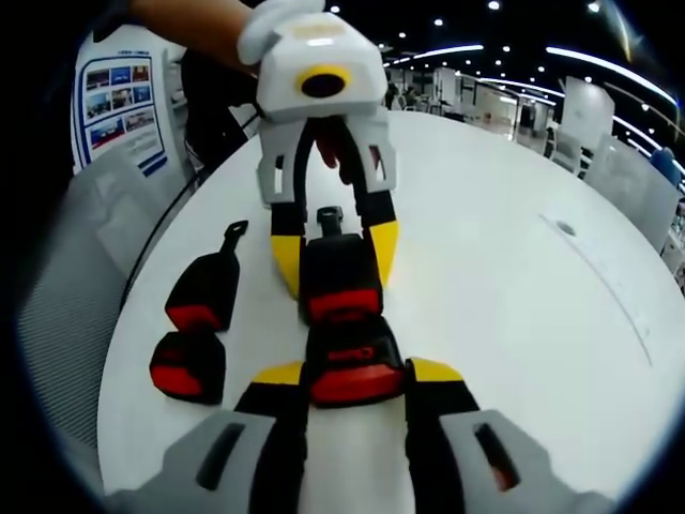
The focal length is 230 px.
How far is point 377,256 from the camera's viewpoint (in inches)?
6.11

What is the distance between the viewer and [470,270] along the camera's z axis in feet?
0.586

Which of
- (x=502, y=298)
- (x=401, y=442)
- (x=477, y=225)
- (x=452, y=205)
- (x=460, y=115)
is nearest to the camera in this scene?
(x=401, y=442)

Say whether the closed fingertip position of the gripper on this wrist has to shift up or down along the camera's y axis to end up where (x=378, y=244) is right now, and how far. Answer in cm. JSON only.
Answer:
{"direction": "up", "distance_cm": 7.4}

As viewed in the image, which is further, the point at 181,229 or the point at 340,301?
the point at 181,229

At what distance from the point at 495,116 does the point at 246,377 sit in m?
6.284

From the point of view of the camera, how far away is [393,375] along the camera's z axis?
99 mm

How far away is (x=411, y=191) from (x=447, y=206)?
2.28 inches

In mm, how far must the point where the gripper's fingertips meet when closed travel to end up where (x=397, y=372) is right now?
33

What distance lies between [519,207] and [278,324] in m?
0.352

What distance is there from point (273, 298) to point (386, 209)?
108 mm

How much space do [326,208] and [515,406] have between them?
25.6cm

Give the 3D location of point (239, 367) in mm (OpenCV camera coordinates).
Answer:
(-73, 70, 124)

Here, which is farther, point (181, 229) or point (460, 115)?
point (460, 115)

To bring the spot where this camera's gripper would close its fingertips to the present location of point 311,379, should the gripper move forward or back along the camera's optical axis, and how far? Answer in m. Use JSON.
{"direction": "back", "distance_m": 0.026}

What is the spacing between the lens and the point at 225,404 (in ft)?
0.341

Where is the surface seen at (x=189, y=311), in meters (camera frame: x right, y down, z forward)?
(-0.111, 0.034, 0.125)

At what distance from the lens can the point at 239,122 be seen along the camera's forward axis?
822 mm

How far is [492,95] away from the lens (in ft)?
11.768

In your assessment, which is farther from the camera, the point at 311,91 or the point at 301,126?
the point at 301,126

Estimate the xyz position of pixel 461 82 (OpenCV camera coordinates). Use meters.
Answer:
(2.808, -4.504, 3.810)

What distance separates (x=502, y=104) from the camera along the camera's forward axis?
355.7cm

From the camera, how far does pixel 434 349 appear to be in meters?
0.129

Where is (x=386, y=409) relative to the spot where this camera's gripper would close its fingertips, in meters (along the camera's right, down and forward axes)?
(0.016, 0.020, -0.021)

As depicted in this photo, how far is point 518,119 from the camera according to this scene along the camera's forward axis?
347.7cm

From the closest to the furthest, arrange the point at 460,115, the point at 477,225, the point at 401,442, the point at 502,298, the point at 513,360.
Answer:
the point at 401,442
the point at 513,360
the point at 502,298
the point at 477,225
the point at 460,115

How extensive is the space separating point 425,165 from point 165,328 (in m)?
0.452
